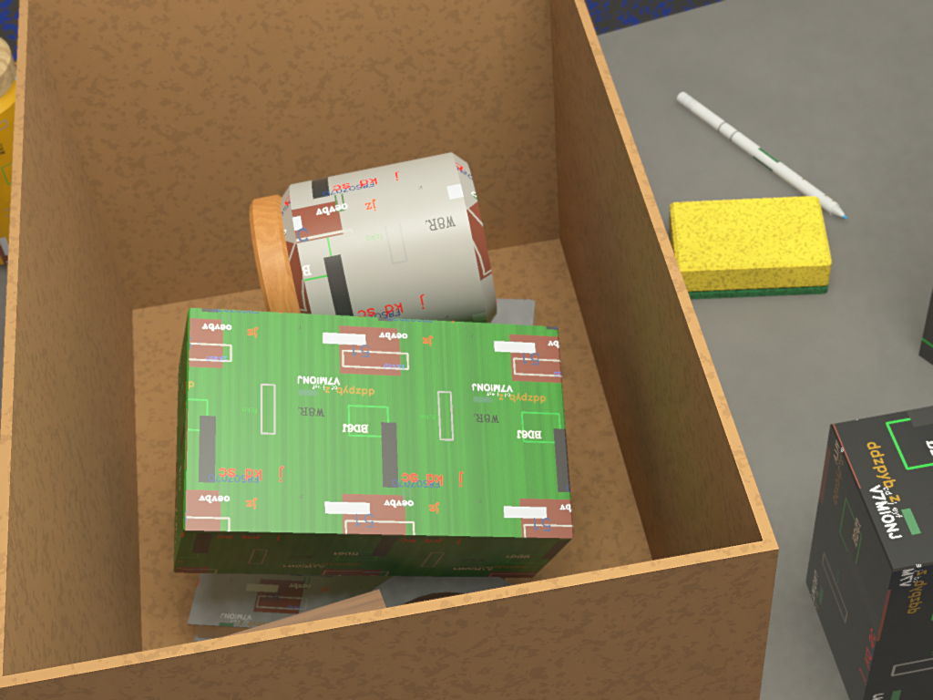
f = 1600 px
the jar at x=377, y=244 real width (cm): 7.0
breadth of the box at x=368, y=447 (cm): 11.5
length estimate for the box at x=368, y=447 (cm): 16.7
the jar at x=377, y=244 measured length (cm): 10.2
depth at the sponge at x=751, y=247 (cm): 88.8
